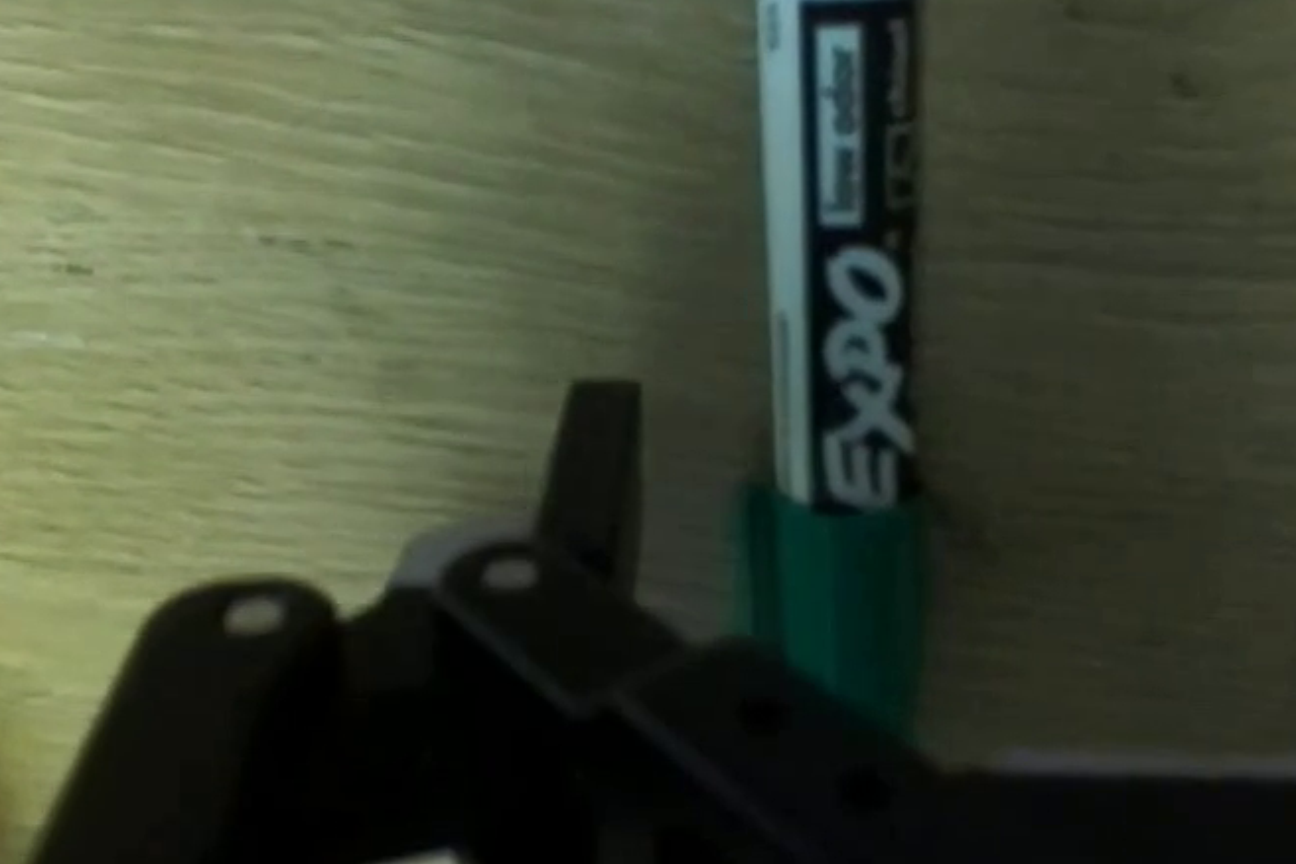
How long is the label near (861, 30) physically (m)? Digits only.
0.06
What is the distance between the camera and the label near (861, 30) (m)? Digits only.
0.16
